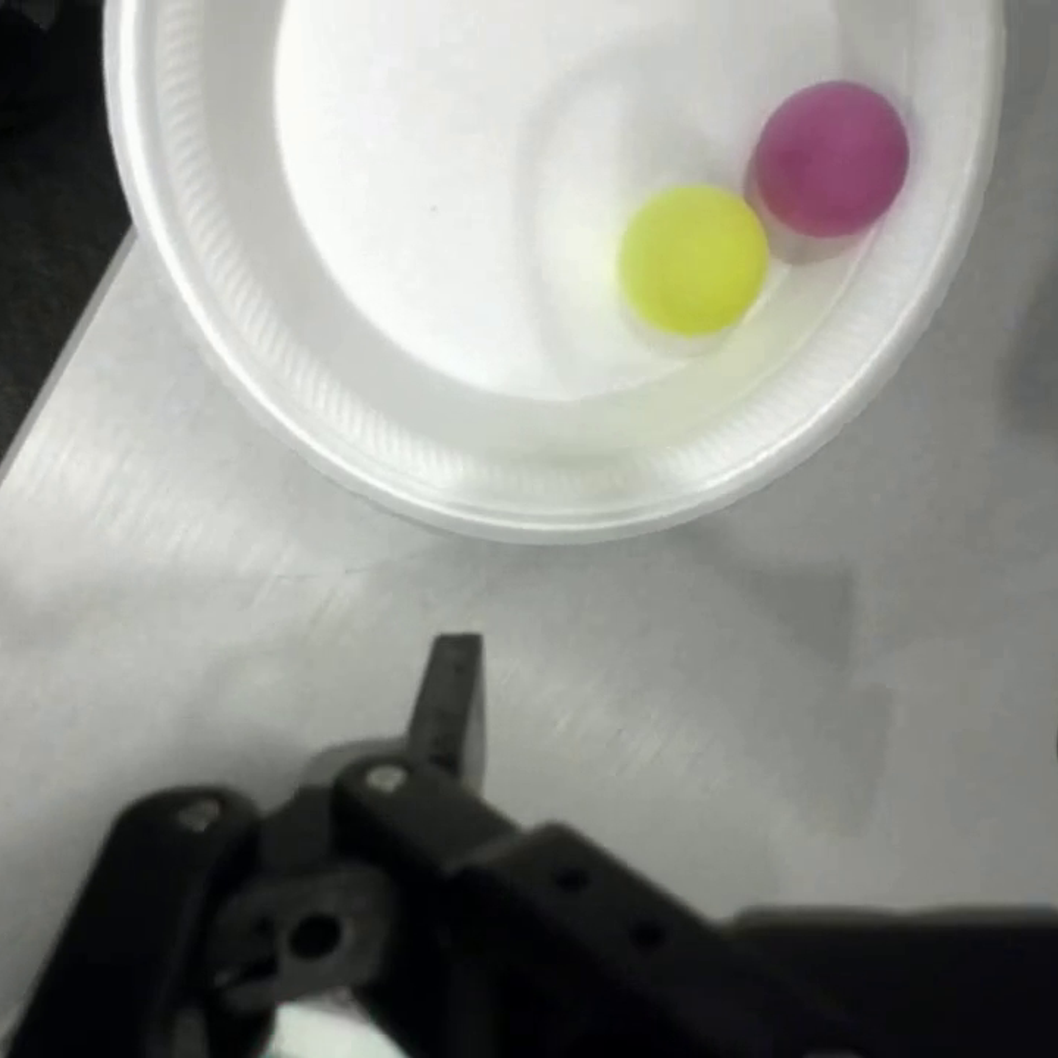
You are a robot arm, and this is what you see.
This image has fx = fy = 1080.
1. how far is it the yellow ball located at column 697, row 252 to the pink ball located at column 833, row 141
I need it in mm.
approx. 44 mm
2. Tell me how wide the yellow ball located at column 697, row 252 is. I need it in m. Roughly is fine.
approx. 0.04 m
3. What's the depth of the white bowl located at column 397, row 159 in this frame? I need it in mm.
approx. 286 mm
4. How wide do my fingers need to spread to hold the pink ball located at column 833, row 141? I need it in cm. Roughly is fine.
approx. 4 cm
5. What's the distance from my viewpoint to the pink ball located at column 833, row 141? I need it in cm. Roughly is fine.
approx. 28 cm
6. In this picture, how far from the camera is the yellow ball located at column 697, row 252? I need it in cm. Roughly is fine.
approx. 28 cm
